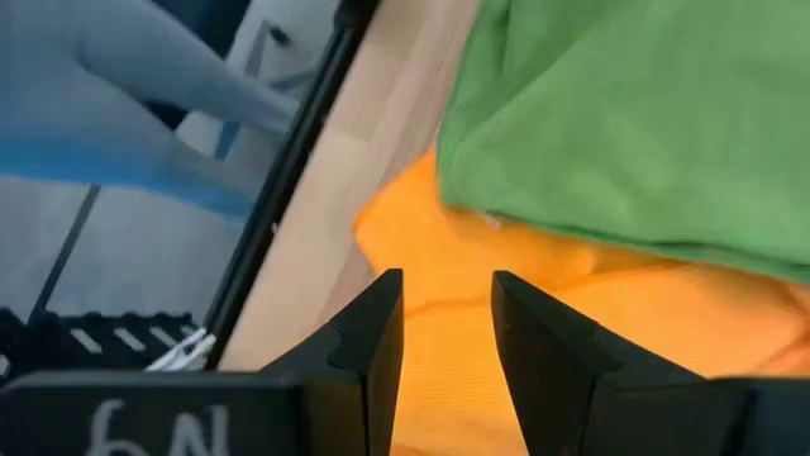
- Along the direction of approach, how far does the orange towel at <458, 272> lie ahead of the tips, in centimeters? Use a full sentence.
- The remaining forward travel before the fingers are even with the orange towel at <458, 272> is 12.1 cm.
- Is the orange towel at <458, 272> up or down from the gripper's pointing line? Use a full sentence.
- To aim directly at the orange towel at <458, 272>, the end effector must shift, in its own frame, down.
